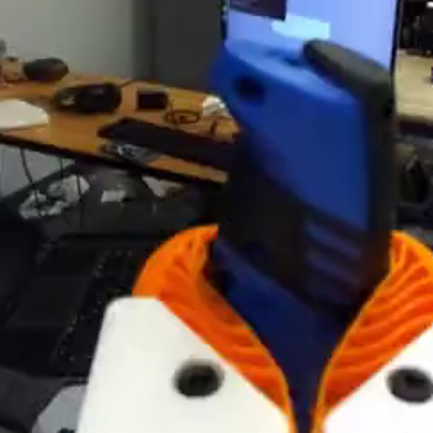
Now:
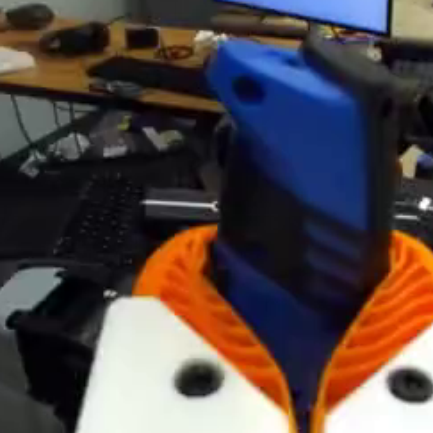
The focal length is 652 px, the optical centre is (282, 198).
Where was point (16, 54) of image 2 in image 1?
[31, 109]
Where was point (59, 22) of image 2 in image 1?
[73, 77]
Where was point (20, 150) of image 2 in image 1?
[21, 190]
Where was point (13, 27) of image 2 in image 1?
[28, 79]
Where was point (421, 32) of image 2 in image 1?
[418, 108]
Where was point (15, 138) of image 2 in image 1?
[17, 178]
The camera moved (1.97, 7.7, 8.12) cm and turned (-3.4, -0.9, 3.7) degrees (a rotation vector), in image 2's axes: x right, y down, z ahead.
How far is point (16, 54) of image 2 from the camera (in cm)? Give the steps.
In image 1: (31, 109)
Lens distortion: small
With the camera's turn undone = (31, 109) rotated by (3.4, 0.9, -3.7) degrees = (34, 86)
Parallax in y = 86 - 54 = 32 px
Pixels from centre = 86 - 198 = -112 px
Depth = (focal length * move down - pixels from centre * move ahead) / parallax = (652 * 7.7 - (-112) * 8.12) / 32 = (5020.4 - (-909.44)) / 32 = 5929.84 / 32 = 185.3 cm
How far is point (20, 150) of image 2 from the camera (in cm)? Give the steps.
In image 1: (21, 190)
Lens distortion: small
With the camera's turn undone = (21, 190) rotated by (3.4, 0.9, -3.7) degrees = (31, 168)
Parallax in y = 168 - 150 = 18 px
Pixels from centre = 168 - 198 = -30 px
Depth = (focal length * move down - pixels from centre * move ahead) / parallax = (652 * 7.7 - (-30) * 8.12) / 18 = (5020.4 - (-243.6)) / 18 = 5264 / 18 = 292.4 cm
